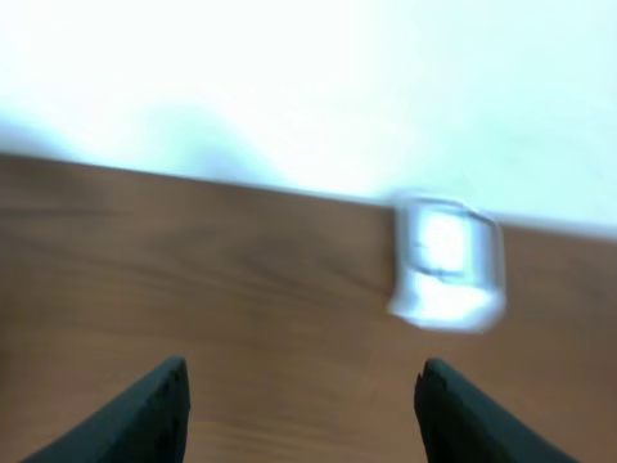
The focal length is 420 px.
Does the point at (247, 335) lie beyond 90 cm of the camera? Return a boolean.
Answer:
False
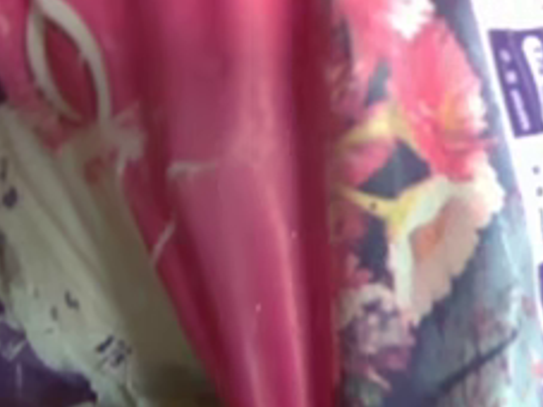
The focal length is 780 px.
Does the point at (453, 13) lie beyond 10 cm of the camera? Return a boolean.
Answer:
False
